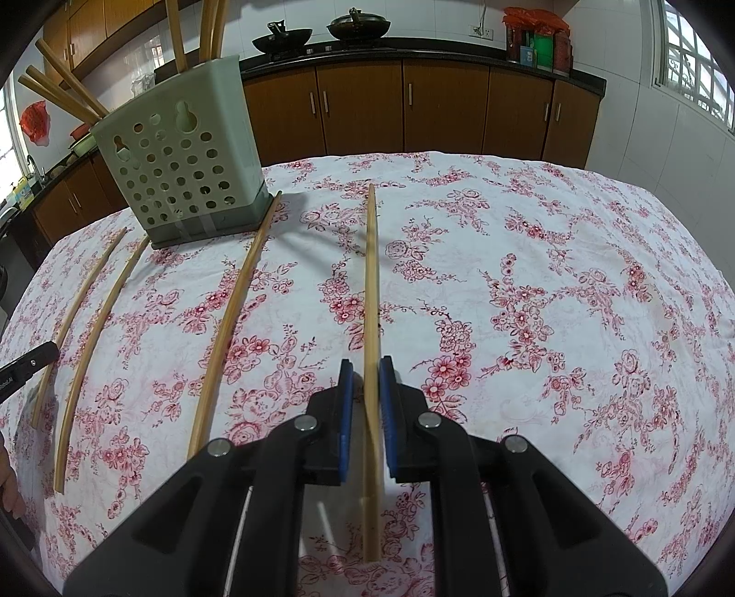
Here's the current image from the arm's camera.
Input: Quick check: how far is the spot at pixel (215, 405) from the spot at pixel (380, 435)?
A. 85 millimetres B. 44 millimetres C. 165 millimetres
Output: A. 85 millimetres
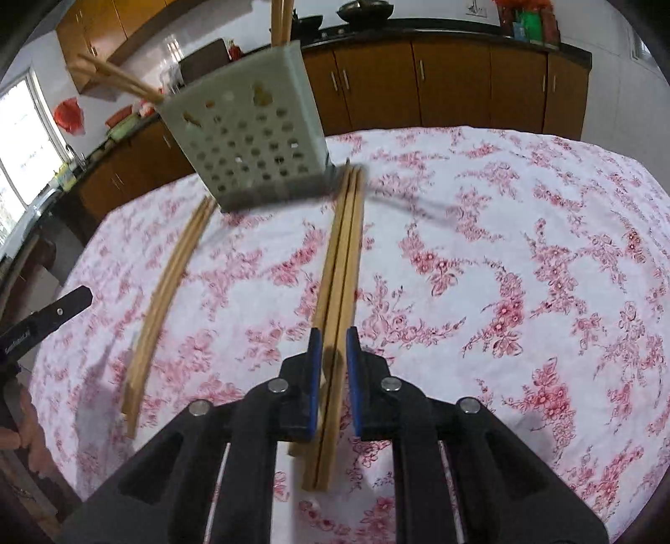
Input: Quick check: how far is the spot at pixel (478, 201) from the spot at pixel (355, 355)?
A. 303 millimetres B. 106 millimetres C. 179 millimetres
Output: C. 179 millimetres
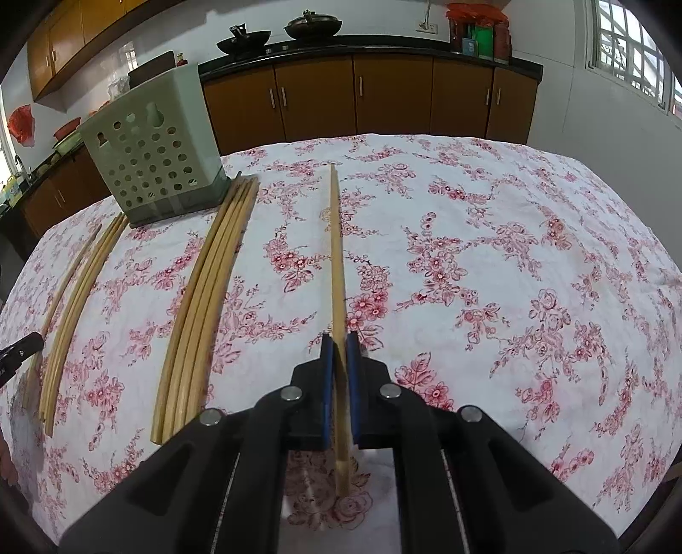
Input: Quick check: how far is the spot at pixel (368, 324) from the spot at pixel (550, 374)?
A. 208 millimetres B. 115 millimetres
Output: B. 115 millimetres
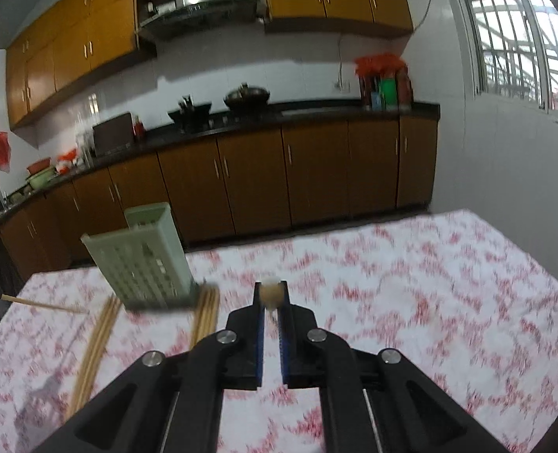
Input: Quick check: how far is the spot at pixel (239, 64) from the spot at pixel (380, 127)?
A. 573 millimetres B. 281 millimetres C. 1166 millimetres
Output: C. 1166 millimetres
